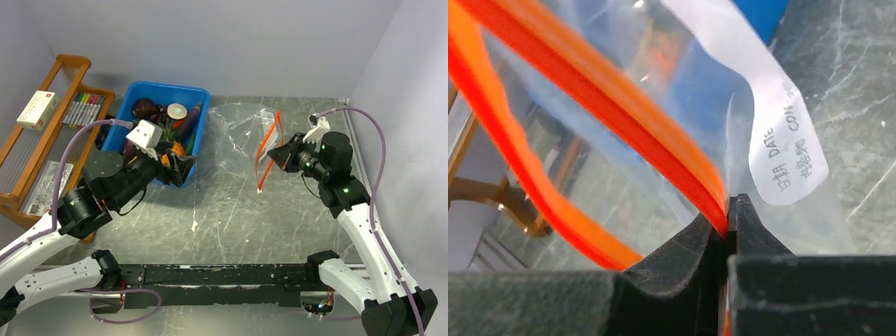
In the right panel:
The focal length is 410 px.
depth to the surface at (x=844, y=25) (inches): 16.4
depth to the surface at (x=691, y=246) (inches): 3.8
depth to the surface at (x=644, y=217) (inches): 22.3
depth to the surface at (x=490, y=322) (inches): 1.4
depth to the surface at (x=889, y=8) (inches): 15.0
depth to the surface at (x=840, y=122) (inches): 15.5
